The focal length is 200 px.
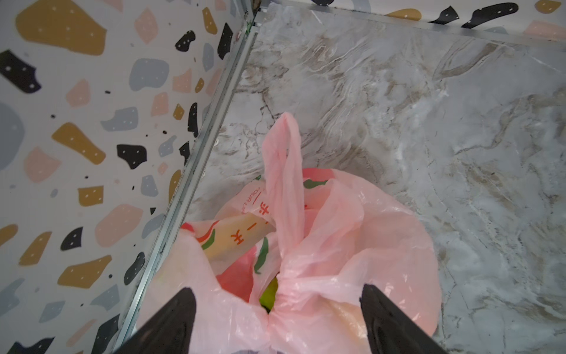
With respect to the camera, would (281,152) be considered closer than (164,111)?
Yes

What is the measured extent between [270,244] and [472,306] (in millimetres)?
243

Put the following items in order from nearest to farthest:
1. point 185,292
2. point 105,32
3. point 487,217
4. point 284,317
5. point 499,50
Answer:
point 185,292, point 284,317, point 105,32, point 487,217, point 499,50

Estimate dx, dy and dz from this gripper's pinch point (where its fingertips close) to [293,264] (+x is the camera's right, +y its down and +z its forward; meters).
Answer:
(0.010, 0.004, 0.050)

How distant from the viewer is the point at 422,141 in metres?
0.261

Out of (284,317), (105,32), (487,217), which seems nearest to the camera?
(284,317)

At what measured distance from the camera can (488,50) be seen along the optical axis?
27.3 centimetres

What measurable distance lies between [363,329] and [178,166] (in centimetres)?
33.3

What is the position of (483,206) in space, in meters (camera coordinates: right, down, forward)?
(0.246, 0.024, 0.238)

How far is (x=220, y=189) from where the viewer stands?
29.2cm

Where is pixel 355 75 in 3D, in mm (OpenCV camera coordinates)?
(112, -151, 292)

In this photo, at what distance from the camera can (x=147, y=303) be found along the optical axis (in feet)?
0.651

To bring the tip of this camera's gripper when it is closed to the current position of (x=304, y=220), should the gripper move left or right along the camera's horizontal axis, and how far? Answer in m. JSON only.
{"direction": "right", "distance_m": 0.019}

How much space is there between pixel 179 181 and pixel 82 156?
5.65 inches

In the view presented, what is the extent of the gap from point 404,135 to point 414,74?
88 millimetres

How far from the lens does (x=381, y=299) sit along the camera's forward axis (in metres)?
0.080

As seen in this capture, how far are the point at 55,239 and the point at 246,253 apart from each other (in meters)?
0.215

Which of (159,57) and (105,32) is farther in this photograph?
(159,57)

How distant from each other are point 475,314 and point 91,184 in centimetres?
45.5

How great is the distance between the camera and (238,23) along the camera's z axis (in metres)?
0.367

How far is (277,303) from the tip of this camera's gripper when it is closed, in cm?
6.6

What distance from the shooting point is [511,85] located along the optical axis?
10.21 inches

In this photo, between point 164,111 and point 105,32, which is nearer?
point 105,32

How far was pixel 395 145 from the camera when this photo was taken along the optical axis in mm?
265

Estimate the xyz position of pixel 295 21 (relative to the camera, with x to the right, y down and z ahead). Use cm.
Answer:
(2.6, -25.3, 32.8)

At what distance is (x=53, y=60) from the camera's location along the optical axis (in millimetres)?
173

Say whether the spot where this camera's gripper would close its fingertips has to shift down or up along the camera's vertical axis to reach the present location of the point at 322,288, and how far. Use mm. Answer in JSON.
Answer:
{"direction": "down", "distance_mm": 20}
